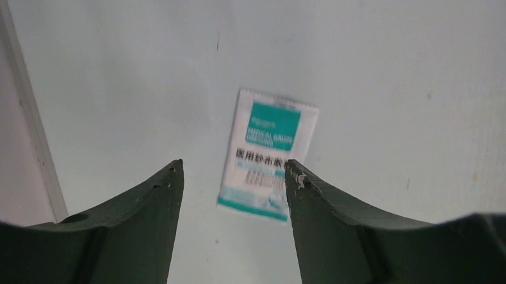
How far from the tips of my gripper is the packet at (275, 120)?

The packet at (275, 120) is 70 millimeters away.

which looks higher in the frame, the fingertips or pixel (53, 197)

The fingertips are higher in the frame.

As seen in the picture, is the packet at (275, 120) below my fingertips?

No.

